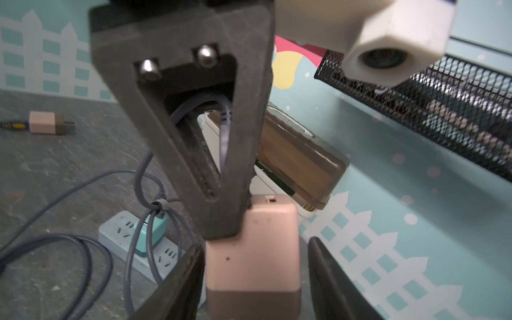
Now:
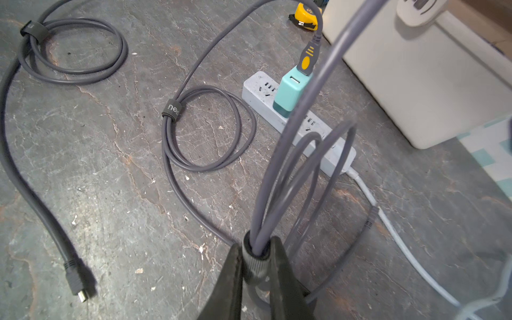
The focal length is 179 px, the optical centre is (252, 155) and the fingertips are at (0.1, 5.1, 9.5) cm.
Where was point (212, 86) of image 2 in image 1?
[58, 234]
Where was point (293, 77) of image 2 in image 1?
[147, 222]
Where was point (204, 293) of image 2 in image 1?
out of view
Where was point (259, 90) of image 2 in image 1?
[117, 232]
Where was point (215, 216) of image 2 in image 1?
out of view
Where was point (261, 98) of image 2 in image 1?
[118, 241]
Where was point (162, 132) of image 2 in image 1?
out of view
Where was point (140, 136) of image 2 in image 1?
out of view
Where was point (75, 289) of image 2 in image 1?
out of view
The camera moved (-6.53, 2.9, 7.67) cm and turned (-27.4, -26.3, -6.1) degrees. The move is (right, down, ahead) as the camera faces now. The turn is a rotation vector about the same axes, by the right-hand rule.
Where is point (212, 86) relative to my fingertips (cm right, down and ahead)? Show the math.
Match in image 1: (58, 234)
Lens distortion: small, but non-square pixels can throw off triangulation
Depth by eye ≈ 25.9 cm
Right of the camera ≈ -5.7 cm
Down from the camera ≈ -9.2 cm
From the fingertips = (right, down, depth) - fingertips = (-5.7, -9.2, 25.9) - (0.1, 5.1, 9.5) = (-5.8, -14.3, 16.4) cm
Between the fingers? no
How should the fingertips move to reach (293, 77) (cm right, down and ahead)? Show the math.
Match in image 1: (147, 222)
Lens distortion: small
Corrected for the turn = (147, 222) rotated by (27.4, 26.3, 6.1) degrees = (241, 124)
Parallax in x = 241 - 293 = -52 px
Pixels from centre = 241 - 252 = -11 px
Depth = (focal length × move right - pixels from centre × move ahead) / parallax = (179 × (-6.53) - (-11) × 7.67) / (-52) = (-1168.87 - (-84.37)) / (-52) = -1084.5 / (-52) = 20.9 cm
Right of the camera ≈ 4.9 cm
Down from the camera ≈ -8.5 cm
From the fingertips = (right, down, depth) - fingertips = (4.9, -8.5, 20.9) - (0.1, 5.1, 9.5) = (4.8, -13.6, 11.4) cm
Between the fingers? no
